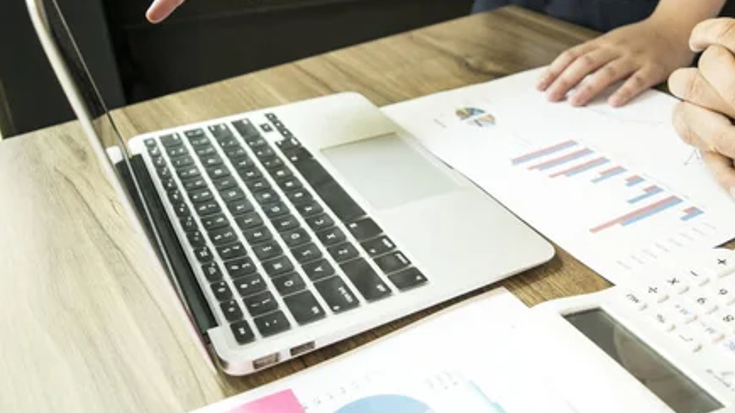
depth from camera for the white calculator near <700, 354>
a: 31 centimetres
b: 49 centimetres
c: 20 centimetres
b
